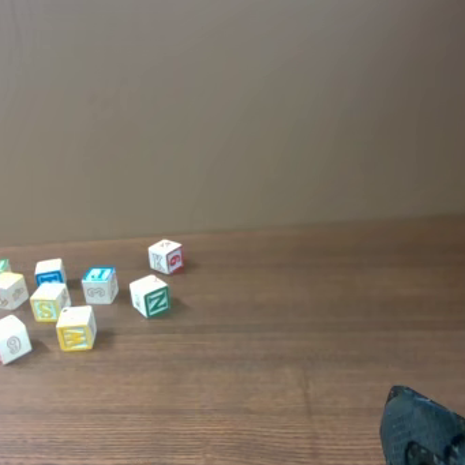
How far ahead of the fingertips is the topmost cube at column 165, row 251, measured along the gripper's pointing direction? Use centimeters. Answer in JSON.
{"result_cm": 40.4}
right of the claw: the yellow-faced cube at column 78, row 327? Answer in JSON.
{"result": false}
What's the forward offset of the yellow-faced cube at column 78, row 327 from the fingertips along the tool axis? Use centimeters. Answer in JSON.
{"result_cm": 26.7}
